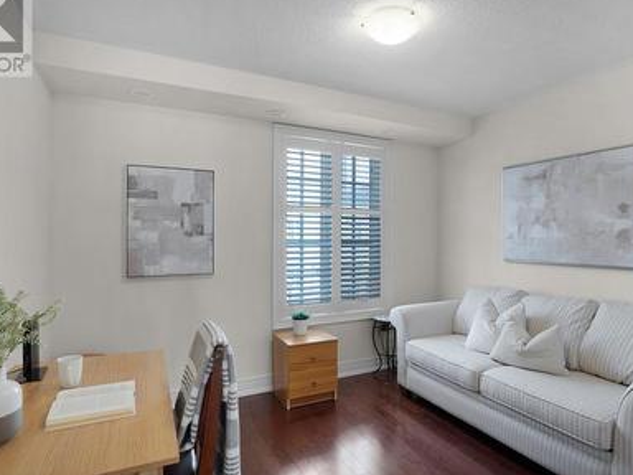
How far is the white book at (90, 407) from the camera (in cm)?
144.2
